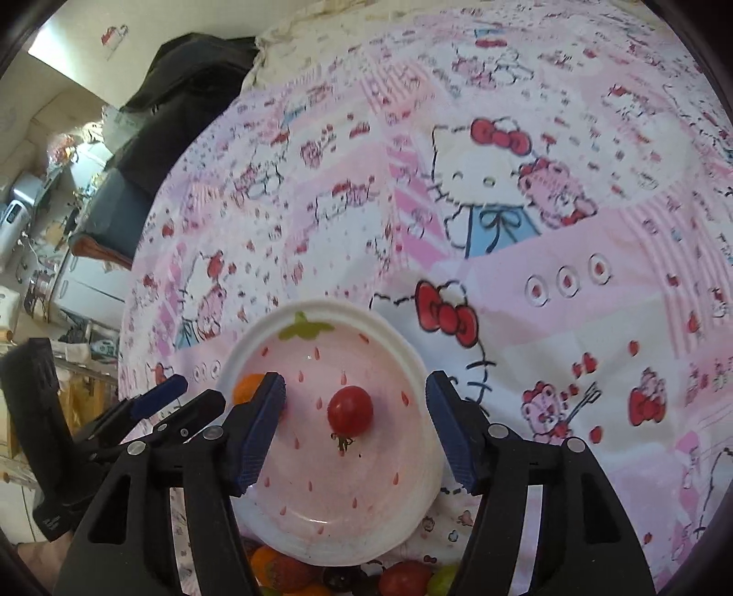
**Question:** which one closer to camera, pixel column 278, row 504 or pixel column 263, row 204?
**Answer:** Pixel column 278, row 504.

**Question:** If you measured straight from pixel column 521, row 403 to pixel column 185, row 154 with a ruler, what would you get? (Unit: m)
**Answer:** 0.610 m.

**Question:** If you stretched a string from pixel column 516, row 262 straight to pixel column 434, row 73, how long would it be? (Unit: m)
**Answer:** 0.258 m.

**Question:** What's the straight distance from pixel column 496, row 242 over to pixel column 263, row 204? (Unit: m)
**Answer:** 0.259 m.

